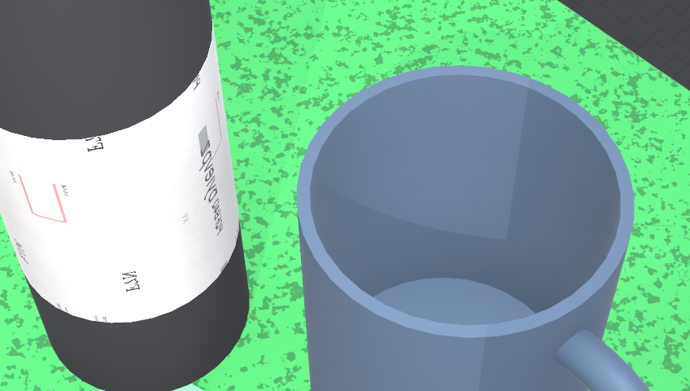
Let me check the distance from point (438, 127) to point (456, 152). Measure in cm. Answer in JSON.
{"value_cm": 1.2}
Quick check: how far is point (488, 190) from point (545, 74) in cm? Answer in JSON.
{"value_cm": 10.3}
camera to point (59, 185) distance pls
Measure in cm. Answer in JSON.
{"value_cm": 29.9}
